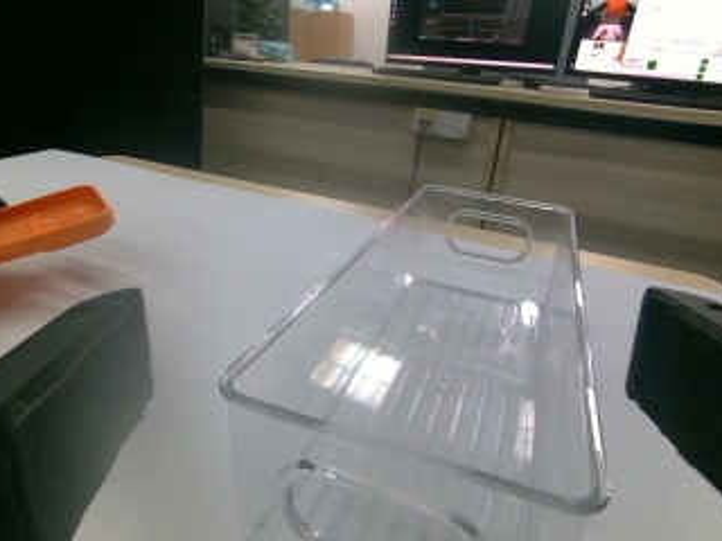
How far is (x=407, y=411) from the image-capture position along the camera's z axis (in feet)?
0.782

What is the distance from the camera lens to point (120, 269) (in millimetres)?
351

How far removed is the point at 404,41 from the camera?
1797 millimetres

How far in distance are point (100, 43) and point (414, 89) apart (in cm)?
95.4

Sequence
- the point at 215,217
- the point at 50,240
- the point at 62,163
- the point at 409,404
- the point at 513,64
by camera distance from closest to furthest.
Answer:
the point at 409,404 < the point at 50,240 < the point at 215,217 < the point at 62,163 < the point at 513,64

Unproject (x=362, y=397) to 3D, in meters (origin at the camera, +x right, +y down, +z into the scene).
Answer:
(0.000, 0.063, 0.245)

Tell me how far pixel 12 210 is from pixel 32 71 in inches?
49.82

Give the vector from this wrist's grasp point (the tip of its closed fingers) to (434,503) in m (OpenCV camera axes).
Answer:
(0.013, 0.051, 0.009)

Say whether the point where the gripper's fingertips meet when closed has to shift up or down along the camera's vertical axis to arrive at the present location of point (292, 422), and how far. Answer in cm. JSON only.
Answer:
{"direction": "down", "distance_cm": 3.3}

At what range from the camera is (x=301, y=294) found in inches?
13.35

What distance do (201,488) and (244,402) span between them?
0.085 metres

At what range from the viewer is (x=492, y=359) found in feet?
0.933

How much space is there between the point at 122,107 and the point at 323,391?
4.952 feet

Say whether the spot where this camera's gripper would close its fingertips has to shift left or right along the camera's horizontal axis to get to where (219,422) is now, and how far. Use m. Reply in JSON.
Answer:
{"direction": "left", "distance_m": 0.069}

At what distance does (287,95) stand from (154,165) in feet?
3.327

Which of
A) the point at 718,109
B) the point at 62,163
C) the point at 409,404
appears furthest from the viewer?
the point at 718,109

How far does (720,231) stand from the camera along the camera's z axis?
53.09 inches

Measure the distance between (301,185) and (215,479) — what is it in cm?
157.9

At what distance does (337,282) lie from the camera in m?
0.203

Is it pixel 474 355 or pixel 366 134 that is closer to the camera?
pixel 474 355

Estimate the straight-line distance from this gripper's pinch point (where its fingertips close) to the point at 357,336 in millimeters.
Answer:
147

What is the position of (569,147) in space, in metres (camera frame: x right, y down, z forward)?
(0.591, -0.349, 1.405)

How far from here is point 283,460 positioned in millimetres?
135

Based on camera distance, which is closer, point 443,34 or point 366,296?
point 366,296

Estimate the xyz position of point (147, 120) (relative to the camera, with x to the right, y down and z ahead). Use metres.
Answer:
(-0.635, -0.447, 1.433)

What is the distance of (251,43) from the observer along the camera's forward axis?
1.988m
